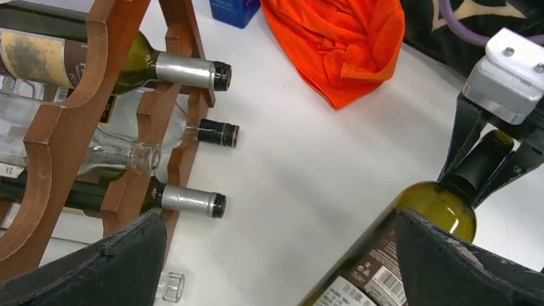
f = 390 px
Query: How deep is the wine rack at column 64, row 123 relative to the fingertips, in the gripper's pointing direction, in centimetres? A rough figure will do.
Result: 9 cm.
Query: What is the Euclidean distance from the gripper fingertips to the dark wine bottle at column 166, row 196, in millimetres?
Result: 315 mm.
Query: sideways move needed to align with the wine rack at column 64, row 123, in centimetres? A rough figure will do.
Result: 13 cm left.
